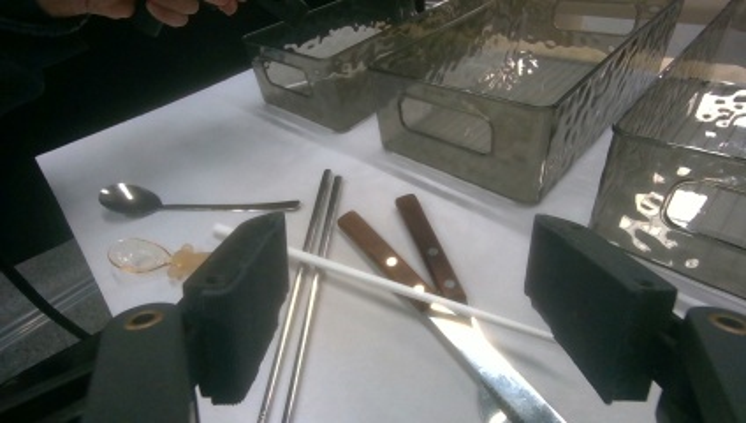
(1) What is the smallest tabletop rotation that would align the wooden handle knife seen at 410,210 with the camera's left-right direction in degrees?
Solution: approximately 77 degrees
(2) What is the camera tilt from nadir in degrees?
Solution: approximately 49 degrees
